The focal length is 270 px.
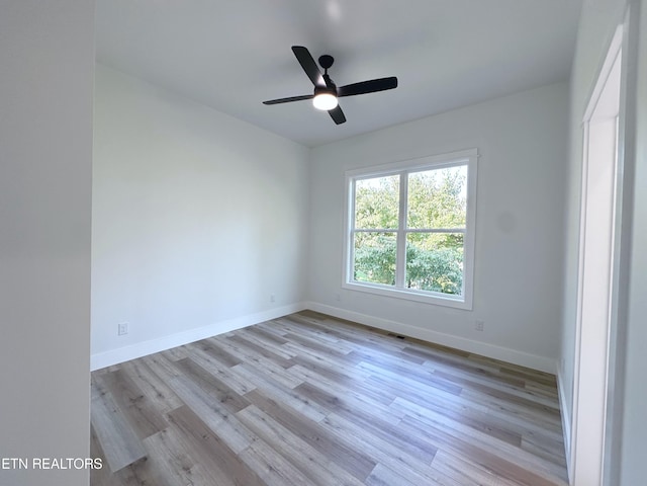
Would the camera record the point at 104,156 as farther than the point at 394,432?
Yes

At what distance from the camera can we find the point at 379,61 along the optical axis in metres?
2.33

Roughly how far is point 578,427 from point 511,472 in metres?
0.44

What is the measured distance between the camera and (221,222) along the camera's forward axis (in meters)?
3.46

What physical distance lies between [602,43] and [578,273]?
1113 mm

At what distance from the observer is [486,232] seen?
2.97m

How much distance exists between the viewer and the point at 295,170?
4.44m

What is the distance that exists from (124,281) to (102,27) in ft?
7.05

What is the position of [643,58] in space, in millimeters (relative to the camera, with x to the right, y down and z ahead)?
(736, -424, 614)

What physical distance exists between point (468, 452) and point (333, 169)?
12.3 feet

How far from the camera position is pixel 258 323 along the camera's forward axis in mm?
3877

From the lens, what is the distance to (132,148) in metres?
2.69

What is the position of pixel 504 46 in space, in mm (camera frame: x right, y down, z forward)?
(1440, -1560, 2117)

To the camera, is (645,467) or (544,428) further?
(544,428)

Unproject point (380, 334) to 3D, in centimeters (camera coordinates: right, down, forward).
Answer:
(76, 122, 355)

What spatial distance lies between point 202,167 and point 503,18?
313 cm

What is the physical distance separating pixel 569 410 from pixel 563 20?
260 centimetres

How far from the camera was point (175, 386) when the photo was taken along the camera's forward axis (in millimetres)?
2256

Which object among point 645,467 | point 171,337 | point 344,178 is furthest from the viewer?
point 344,178

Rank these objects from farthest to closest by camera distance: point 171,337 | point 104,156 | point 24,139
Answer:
point 171,337 > point 104,156 > point 24,139

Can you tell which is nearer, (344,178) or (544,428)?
(544,428)

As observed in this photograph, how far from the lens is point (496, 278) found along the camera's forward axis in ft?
9.55

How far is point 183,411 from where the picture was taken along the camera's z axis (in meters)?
1.94
